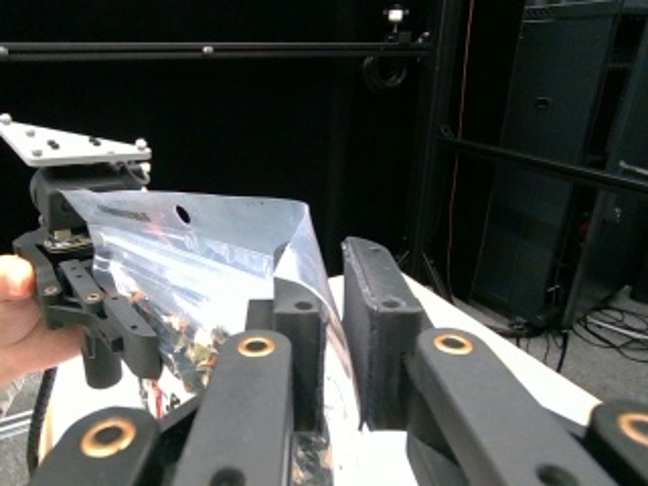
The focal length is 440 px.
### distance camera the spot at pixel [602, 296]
1.89 m

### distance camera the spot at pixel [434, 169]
1.60 m

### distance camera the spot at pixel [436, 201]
1.66 m

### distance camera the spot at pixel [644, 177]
1.52 m

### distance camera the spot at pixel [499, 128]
1.49 m

